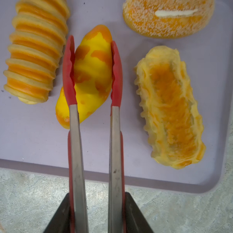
Input: What's the left/right, up/down, in/out move that gets the jaws onto the ridged loaf at (37, 52)? Use centimeters.
Output: 7.1 centimetres to the left, 9.1 centimetres up, 11.9 centimetres forward
Input: What's the left-right separation from the fingertips to the rough-edged loaf at (172, 112)? Use centimeters.
Output: 8.9 centimetres to the right
Input: State the distance between the gripper fingertips and the lilac tray at (19, 137). Use centimeters.
Output: 16.6 centimetres
Input: Estimate the vertical offset, in the gripper's own frame, from the end-effector axis to the smooth yellow-orange bread at (93, 76). Use centimeters.
Output: 6.8 centimetres up
Input: How much more must the gripper move forward for its fingers to be level with the rough-edged loaf at (172, 112)? Use centimeters.
Output: 8.1 centimetres
Input: What is the lateral distance, with direction, from the gripper tips to the seeded bun at (168, 18)? Use centimeters.
Output: 8.4 centimetres to the right
